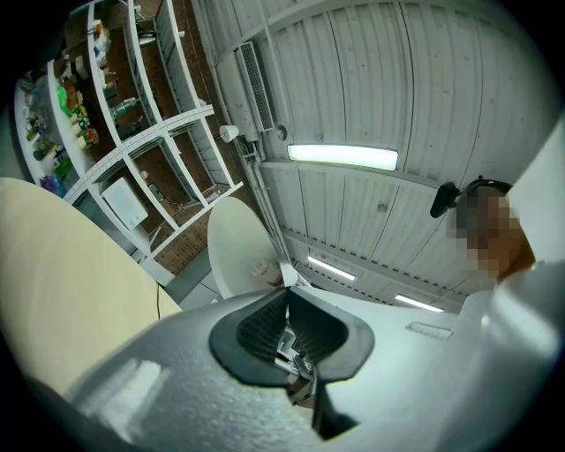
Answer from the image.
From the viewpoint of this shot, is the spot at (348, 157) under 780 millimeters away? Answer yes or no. no
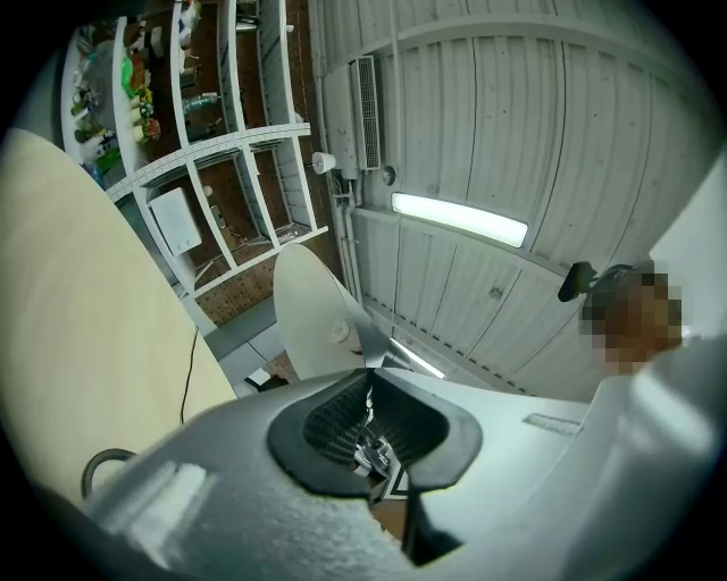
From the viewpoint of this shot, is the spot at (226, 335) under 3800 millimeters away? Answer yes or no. yes
